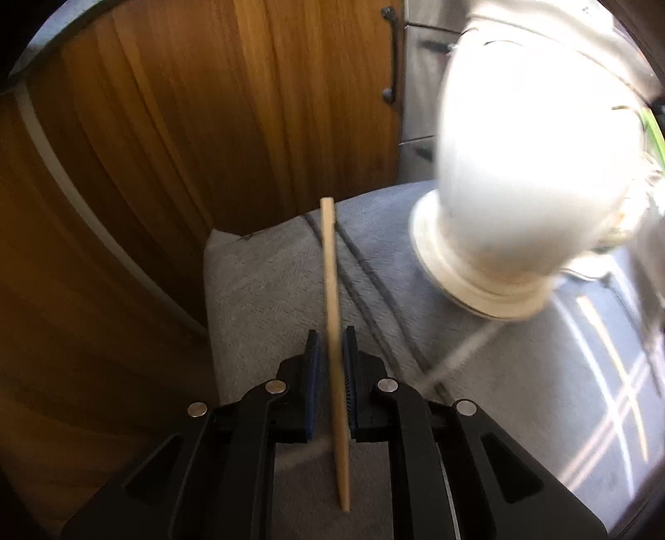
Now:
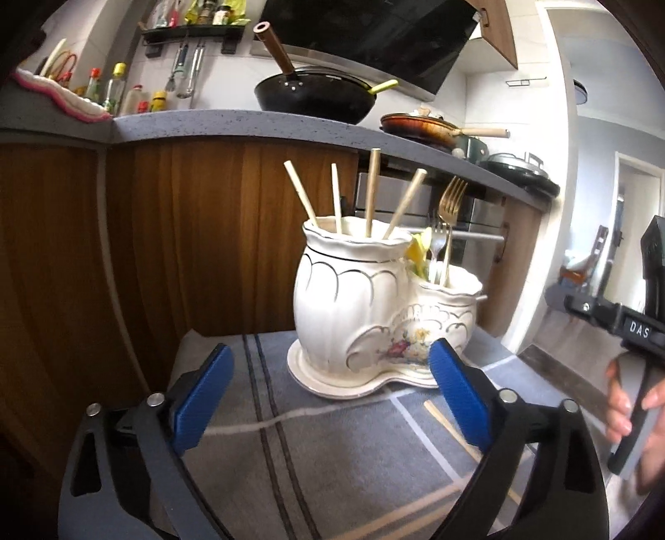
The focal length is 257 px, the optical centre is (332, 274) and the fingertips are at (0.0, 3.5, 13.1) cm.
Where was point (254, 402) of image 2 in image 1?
[383, 353]
